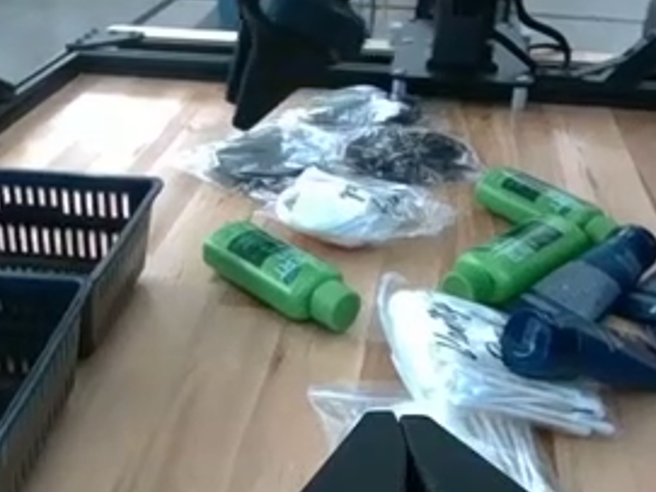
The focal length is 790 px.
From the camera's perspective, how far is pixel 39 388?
0.992 feet

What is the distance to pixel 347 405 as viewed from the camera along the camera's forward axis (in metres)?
0.355

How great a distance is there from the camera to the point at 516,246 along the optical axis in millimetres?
452

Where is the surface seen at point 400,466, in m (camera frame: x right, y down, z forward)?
(0.008, 0.024, 0.084)

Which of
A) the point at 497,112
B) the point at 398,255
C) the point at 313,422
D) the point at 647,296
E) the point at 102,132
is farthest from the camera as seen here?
the point at 497,112

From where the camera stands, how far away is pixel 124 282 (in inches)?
16.25

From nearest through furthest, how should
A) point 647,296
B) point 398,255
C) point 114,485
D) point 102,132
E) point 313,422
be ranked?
point 114,485, point 313,422, point 647,296, point 398,255, point 102,132

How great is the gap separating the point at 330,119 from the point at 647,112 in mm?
297

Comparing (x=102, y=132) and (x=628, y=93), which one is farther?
(x=628, y=93)

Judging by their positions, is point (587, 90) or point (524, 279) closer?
point (524, 279)

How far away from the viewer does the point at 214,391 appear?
14.45 inches

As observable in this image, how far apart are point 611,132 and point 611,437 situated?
0.405m

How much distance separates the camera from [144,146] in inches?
25.10

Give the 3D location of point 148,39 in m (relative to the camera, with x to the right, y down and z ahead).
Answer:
(-0.193, -0.219, 0.867)

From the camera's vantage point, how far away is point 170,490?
311 millimetres

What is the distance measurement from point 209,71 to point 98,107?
0.421 feet

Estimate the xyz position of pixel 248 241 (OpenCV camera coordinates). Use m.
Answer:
(-0.045, -0.002, 0.441)

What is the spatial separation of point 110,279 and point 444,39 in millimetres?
461

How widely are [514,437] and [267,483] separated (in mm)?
104

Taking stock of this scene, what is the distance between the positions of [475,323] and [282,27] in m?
0.193

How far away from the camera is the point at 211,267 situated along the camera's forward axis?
18.44 inches

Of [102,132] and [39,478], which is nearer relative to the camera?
[39,478]

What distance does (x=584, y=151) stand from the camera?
0.646 m
